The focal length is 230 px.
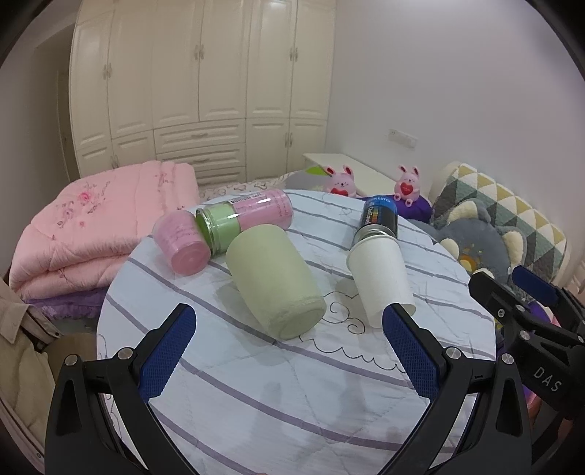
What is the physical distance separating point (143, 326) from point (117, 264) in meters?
0.582

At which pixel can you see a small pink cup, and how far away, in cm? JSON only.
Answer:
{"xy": [182, 245], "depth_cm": 24.5}

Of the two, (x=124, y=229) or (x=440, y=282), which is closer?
(x=440, y=282)

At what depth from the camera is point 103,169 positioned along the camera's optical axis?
4.538ft

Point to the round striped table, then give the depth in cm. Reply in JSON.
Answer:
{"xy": [293, 394], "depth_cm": 16.1}

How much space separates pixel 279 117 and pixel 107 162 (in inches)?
61.67

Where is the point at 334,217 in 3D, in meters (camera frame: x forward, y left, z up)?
(0.411, -0.088, 0.043)

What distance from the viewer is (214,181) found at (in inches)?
74.22

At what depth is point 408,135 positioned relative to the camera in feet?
3.806

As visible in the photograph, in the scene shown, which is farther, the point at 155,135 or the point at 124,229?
the point at 155,135

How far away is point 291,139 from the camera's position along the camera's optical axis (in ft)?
6.367

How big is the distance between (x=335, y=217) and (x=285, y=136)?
1.752 meters

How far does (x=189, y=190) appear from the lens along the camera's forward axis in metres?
1.034

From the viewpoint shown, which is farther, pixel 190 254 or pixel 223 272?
pixel 223 272

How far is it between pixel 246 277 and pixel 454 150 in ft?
4.109

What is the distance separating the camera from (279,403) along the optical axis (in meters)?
0.154

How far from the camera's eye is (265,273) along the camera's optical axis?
0.202 meters

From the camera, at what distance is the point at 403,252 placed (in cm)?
33.7

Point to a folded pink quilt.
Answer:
(85, 233)

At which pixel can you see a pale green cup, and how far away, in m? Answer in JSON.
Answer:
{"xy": [273, 278], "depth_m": 0.198}

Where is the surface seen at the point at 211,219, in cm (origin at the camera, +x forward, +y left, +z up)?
(27.6, 9.7, 2.8)

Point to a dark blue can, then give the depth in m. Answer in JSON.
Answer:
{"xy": [378, 216], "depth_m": 0.304}

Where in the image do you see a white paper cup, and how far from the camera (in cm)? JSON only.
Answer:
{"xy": [380, 278], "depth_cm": 21.7}
